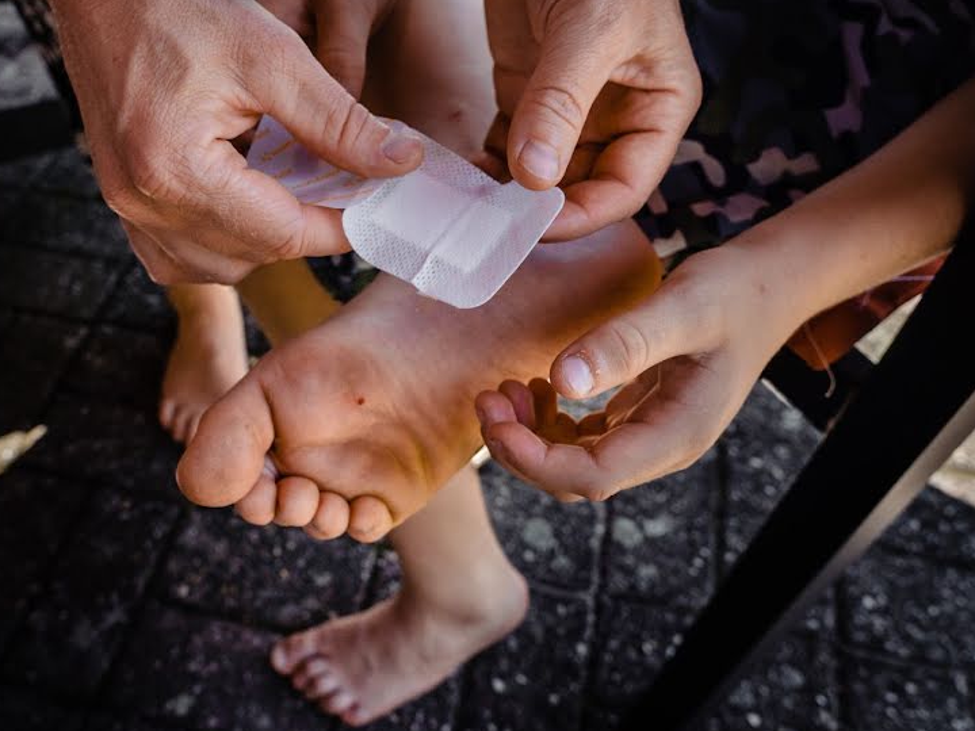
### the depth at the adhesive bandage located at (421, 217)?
That's 427 millimeters.

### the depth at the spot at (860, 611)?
That's 590 millimeters.

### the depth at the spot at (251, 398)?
That's 439 millimeters.

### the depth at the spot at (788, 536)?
That's 423 millimeters.

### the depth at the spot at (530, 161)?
That's 392 millimeters.

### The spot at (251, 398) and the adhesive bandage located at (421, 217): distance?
I get 82 millimeters.

